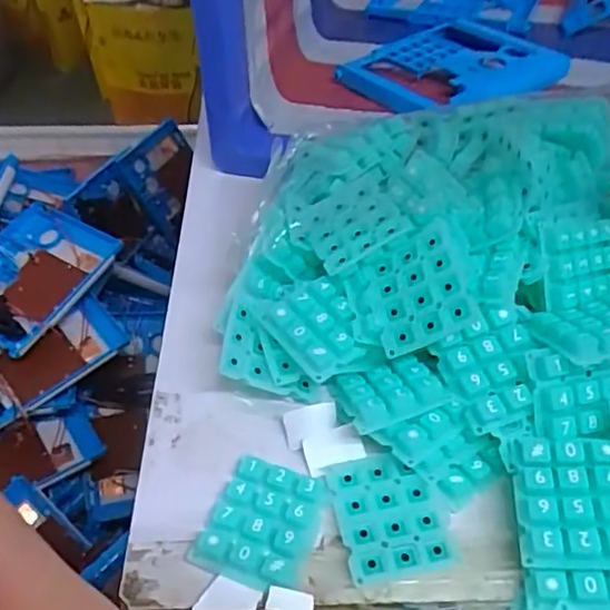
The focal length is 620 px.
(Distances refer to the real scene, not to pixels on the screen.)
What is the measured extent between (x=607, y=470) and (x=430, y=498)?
3.10 inches

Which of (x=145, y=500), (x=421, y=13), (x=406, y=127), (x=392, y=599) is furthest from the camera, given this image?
(x=421, y=13)

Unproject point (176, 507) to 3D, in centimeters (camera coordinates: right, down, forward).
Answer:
(-6.1, 9.5, 29.4)

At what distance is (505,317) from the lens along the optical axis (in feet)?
1.033

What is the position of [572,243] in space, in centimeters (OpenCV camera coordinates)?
(14.0, -3.2, 32.6)

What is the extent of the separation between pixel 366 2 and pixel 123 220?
49.0cm

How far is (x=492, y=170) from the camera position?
1.144 ft

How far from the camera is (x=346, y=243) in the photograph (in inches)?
13.48

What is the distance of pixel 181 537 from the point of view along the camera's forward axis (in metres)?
0.285

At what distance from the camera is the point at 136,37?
4.439ft

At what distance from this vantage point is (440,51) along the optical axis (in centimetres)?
56.5

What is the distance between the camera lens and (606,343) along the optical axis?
11.30 inches

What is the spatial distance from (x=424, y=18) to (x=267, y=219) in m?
0.401

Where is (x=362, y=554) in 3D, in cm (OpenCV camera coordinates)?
(2.5, 11.0, 27.5)

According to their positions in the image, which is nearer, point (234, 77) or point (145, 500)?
point (145, 500)

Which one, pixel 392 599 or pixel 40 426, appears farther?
pixel 40 426

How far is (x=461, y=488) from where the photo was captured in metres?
0.300

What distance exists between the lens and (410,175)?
35.8 cm

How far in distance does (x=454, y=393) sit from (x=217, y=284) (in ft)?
0.601

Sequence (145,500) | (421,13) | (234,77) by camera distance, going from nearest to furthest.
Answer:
(145,500) < (234,77) < (421,13)

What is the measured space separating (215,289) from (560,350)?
22.0 cm

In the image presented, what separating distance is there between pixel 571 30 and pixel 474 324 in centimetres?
45.7
